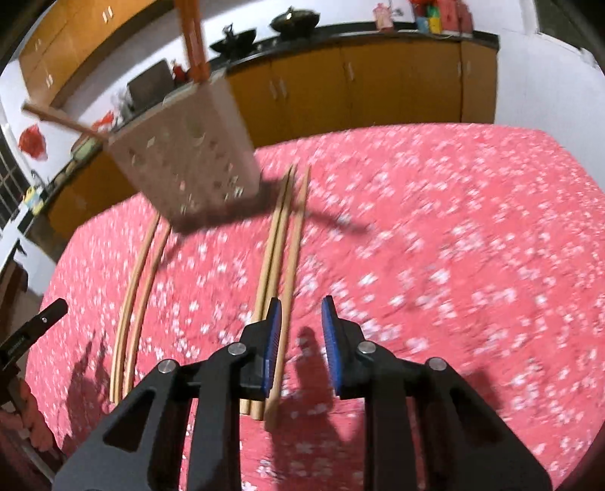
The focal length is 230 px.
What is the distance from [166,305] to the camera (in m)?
0.19

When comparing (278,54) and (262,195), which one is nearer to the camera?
(262,195)

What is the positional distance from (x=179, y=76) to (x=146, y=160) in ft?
5.80

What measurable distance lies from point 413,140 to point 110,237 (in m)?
0.52

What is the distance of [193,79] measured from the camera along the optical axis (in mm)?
126

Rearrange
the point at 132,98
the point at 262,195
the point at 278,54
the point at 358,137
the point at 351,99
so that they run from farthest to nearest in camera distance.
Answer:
the point at 132,98
the point at 351,99
the point at 278,54
the point at 358,137
the point at 262,195

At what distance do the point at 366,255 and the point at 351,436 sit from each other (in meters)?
0.13

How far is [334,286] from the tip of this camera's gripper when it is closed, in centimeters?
4.3

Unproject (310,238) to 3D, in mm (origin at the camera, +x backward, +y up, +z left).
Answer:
(-200, 6, -7)

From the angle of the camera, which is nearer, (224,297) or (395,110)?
(224,297)

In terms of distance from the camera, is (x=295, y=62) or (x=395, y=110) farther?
(x=395, y=110)

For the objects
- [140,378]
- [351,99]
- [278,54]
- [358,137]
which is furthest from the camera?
[351,99]

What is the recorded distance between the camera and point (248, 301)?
0.17m

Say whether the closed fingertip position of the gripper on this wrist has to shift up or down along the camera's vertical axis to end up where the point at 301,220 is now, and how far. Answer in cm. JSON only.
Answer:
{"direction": "up", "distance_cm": 6.0}

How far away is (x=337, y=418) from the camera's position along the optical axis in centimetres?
10.8

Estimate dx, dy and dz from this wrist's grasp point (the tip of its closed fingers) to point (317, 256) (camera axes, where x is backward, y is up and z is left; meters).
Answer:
(-0.057, 0.028, -0.011)

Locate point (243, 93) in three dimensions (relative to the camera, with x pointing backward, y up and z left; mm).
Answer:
(-1041, 825, 318)

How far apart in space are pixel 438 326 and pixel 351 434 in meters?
0.09

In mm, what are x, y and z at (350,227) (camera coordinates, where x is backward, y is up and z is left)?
(-198, 16, -41)

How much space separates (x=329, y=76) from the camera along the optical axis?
39.63 inches

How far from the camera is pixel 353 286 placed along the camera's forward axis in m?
0.16

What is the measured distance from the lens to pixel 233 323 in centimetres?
16.5

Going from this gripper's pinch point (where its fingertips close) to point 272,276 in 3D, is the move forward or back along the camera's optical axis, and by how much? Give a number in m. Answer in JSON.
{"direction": "forward", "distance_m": 0.050}

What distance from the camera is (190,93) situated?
0.434 ft

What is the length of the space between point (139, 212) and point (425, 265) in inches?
16.41

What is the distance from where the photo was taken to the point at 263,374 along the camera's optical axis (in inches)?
2.81

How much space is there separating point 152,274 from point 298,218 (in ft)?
0.56
